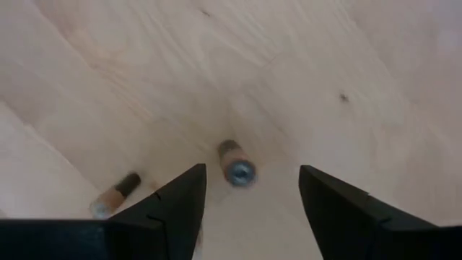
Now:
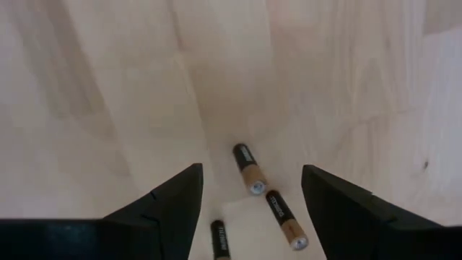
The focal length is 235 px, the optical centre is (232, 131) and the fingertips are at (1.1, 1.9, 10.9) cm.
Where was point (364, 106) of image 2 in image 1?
[227, 78]
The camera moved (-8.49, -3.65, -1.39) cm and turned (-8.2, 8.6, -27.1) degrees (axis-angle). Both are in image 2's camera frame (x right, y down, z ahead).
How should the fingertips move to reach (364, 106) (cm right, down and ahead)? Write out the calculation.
Match in image 1: (227, 78)
Lens distortion: small
With the camera's turn undone = (227, 78) rotated by (8.2, -8.6, 27.1) degrees = (226, 37)
Disparity in x = 226 − 364 = -138 px
Pixels from centre = 226 − 232 = -6 px
Depth = (focal length × move right − pixels from centre × move ahead) ÷ disparity = (235 × (-8.49) − (-6) × (-1.39)) ÷ (-138) = (-1995.15 − 8.34) ÷ (-138) = -2003.49 ÷ (-138) = 14.5 cm
Right of the camera = (x − centre x) × depth ÷ focal length = (364 − 232) × 14.5 ÷ 235 = 8.1 cm
Down from the camera = (y − centre y) × depth ÷ focal length = (106 − 131) × 14.5 ÷ 235 = -1.5 cm
Offset = (right, down, depth) − fingertips = (8.1, -1.5, 14.5) − (1.1, 1.9, 10.9) = (7.0, -3.4, 3.6) cm
Would closing now pinch that exact spot? no
